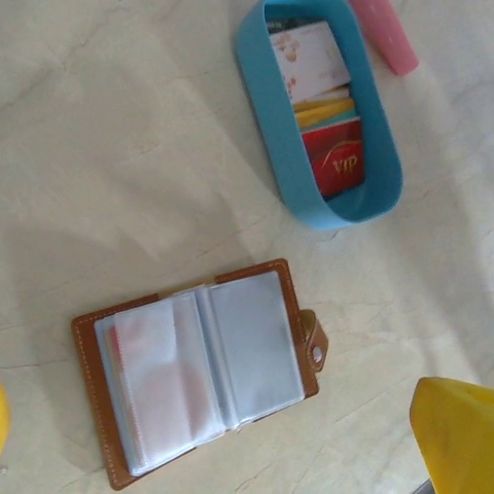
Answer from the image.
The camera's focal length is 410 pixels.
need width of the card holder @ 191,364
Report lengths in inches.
3.8 inches
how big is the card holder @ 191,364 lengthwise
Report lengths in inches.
6.5 inches
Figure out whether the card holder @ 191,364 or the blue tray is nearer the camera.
the card holder
